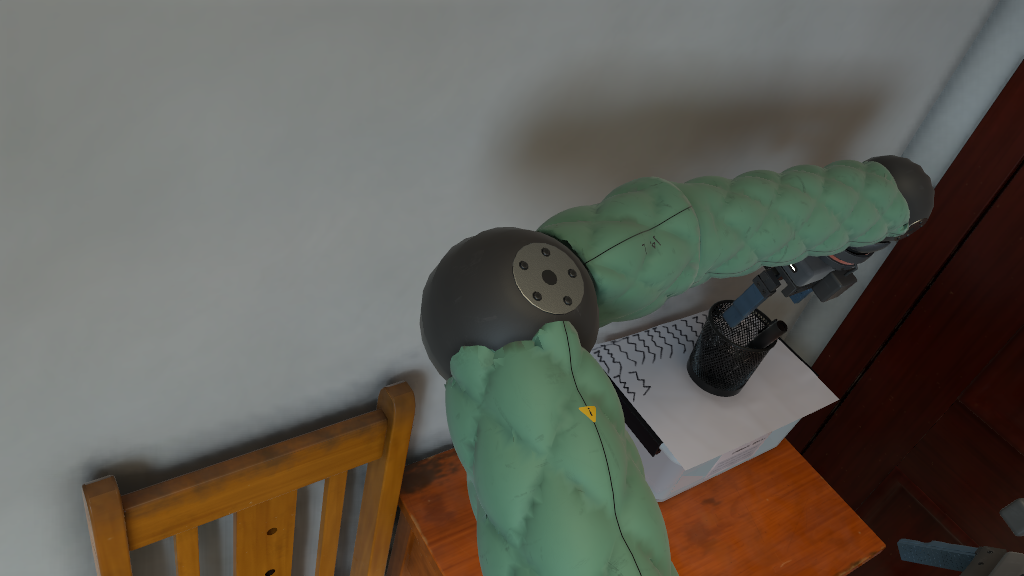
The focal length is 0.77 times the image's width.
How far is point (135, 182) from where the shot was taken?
55.9 cm

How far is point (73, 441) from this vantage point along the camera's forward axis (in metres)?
0.691

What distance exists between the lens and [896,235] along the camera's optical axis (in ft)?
2.595

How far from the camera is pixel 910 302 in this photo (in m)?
1.278

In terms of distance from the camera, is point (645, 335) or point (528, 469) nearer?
point (528, 469)

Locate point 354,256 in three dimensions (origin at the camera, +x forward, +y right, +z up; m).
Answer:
(0.729, -0.145, 0.029)

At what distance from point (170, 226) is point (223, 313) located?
11.2 centimetres

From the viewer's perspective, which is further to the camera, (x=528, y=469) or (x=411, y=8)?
(x=411, y=8)

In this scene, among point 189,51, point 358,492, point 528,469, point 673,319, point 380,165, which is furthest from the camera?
point 673,319

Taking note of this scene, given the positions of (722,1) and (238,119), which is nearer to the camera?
(238,119)

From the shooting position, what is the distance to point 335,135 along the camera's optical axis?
627 mm

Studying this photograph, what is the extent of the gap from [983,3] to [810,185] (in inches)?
23.88

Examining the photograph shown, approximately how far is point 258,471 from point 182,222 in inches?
12.04

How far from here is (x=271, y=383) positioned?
78.3 cm

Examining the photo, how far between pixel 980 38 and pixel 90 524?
124.6 centimetres

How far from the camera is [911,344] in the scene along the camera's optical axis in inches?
50.90

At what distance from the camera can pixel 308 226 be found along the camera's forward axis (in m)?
0.674

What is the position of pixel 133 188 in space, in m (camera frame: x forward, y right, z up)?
(0.561, -0.268, 0.070)

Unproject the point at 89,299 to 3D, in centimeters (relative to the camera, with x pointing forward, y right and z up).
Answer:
(60.3, -32.1, -0.9)

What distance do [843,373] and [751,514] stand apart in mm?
459

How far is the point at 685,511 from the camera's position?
3.456 feet

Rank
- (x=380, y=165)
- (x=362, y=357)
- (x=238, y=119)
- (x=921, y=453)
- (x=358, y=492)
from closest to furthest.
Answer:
(x=238, y=119)
(x=380, y=165)
(x=362, y=357)
(x=358, y=492)
(x=921, y=453)

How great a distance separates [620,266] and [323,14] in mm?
270
